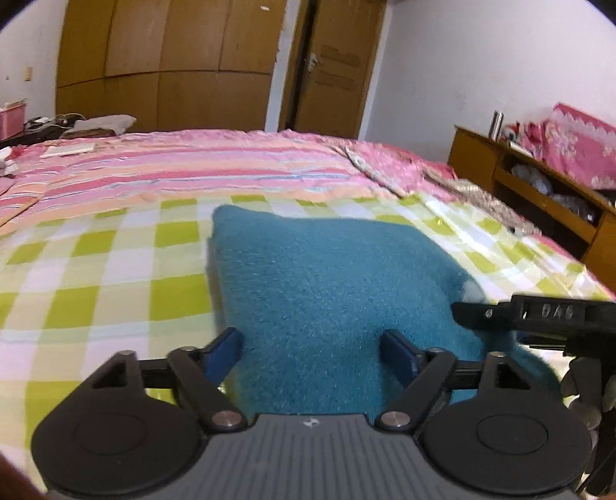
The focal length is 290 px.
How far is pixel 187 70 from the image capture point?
1.497 meters

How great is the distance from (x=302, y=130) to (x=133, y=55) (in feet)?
5.552

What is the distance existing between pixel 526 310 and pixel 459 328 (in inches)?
2.24

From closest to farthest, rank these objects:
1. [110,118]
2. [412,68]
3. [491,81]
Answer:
1. [110,118]
2. [491,81]
3. [412,68]

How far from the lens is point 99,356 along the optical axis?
0.166m

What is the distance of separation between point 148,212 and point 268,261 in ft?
0.911

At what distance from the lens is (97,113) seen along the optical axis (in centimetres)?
137.1

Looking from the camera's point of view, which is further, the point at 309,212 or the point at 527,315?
the point at 309,212

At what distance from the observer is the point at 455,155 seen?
140.5 cm

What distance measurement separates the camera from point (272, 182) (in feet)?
1.778

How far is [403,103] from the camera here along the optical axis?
2.285 m

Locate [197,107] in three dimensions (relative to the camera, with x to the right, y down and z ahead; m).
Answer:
(-0.799, -1.133, 1.690)

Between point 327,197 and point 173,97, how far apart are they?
1783mm

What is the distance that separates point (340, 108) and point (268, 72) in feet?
3.340

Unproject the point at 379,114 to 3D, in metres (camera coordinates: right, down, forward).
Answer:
(0.722, -1.591, 2.628)

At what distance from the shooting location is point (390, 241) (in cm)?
23.0

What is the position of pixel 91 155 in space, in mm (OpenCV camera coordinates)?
(-628, -319, 598)

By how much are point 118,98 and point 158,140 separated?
1.303m

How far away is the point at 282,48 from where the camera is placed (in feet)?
6.624

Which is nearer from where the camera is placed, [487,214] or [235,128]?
[487,214]

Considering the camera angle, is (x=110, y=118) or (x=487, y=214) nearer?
(x=487, y=214)

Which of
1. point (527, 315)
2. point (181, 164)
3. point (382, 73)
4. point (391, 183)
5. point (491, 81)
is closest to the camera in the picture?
point (527, 315)

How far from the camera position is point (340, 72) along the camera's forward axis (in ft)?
7.471
